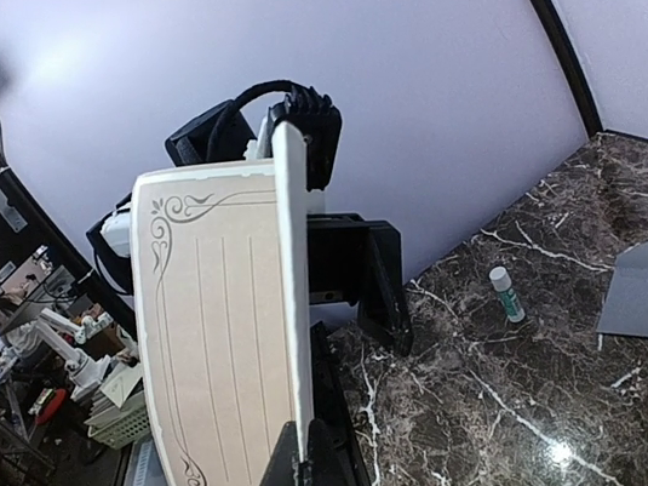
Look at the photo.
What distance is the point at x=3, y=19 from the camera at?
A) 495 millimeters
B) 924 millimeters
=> A)
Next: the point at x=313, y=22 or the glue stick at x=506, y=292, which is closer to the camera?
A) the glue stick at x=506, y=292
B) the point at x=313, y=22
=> A)
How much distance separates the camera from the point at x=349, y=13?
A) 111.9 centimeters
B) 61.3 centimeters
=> B)
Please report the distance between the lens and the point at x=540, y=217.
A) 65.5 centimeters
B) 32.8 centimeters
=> A)
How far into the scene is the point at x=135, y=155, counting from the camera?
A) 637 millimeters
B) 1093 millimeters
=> A)
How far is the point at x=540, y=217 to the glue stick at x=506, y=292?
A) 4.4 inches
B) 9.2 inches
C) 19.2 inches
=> B)
